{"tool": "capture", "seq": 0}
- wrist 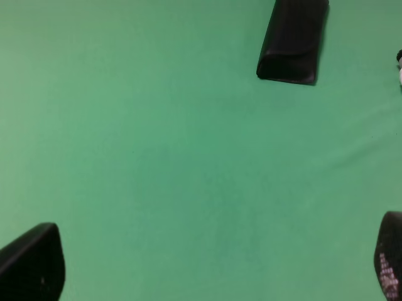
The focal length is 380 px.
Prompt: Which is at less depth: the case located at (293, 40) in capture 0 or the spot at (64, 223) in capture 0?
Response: the spot at (64, 223) in capture 0

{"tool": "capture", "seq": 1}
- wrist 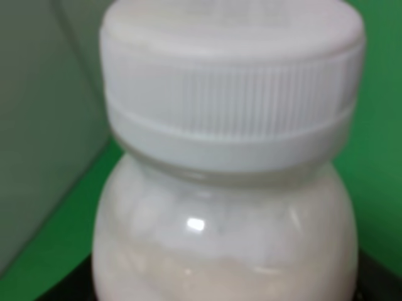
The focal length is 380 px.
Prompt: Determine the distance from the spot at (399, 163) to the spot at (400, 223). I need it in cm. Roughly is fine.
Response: 5 cm

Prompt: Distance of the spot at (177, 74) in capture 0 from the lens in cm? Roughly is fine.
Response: 41 cm

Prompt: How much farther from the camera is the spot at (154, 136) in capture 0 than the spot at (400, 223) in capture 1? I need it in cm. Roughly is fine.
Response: 15 cm

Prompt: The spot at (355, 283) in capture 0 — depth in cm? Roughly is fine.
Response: 33 cm

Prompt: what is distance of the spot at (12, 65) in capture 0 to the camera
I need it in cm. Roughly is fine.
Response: 41 cm

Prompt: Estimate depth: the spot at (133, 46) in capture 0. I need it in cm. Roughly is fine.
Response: 43 cm

